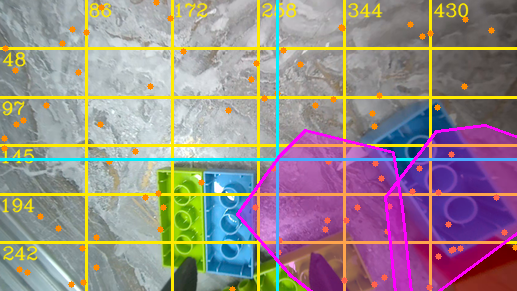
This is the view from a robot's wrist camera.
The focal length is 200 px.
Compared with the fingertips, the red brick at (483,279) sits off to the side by 10 centimetres to the right.
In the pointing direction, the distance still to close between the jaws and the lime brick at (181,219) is 4 centimetres.
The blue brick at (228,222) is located 4 centimetres from the end effector's fingertips.
